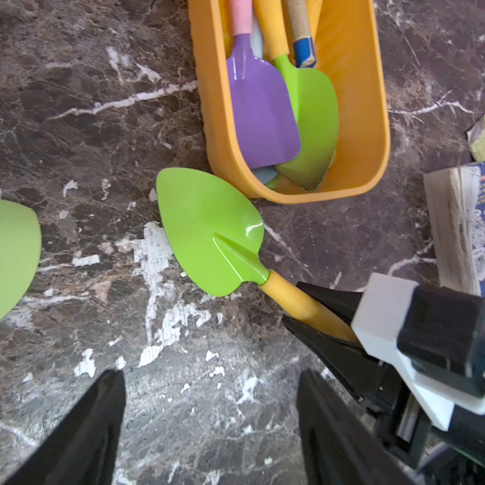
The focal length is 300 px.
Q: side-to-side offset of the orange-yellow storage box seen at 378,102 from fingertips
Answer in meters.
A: 0.149 right
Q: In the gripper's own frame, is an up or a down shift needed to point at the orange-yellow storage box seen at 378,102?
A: up
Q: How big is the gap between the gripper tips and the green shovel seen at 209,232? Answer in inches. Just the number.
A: 4.7
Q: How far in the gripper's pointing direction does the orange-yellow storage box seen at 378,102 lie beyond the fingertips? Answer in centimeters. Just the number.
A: 21.6
